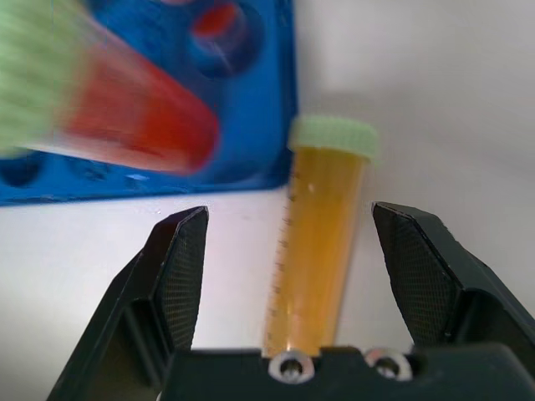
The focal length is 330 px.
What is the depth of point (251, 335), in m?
0.151
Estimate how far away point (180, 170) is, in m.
0.137
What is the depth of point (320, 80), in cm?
14.7
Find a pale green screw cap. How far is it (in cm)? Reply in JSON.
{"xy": [354, 137], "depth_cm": 11.8}
